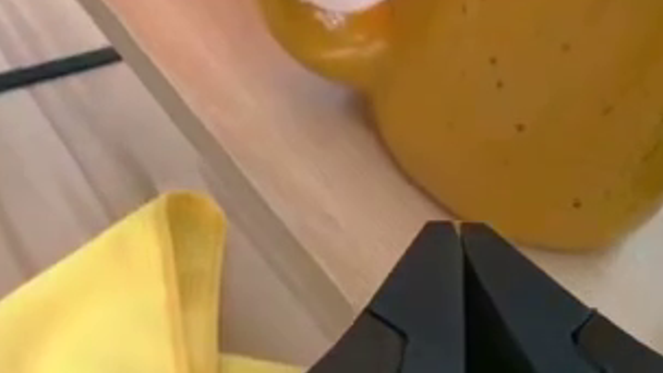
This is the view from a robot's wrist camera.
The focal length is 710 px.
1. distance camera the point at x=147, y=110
It's about 38.6 cm away.
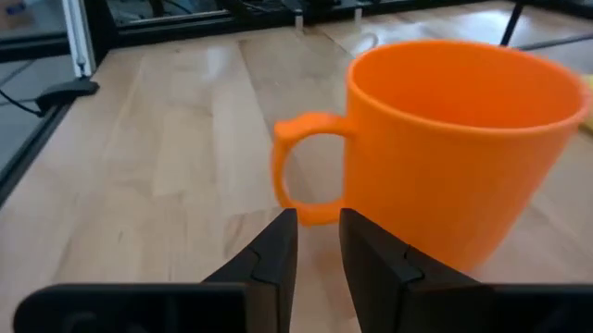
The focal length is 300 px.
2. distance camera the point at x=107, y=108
It's about 31.3 cm away.
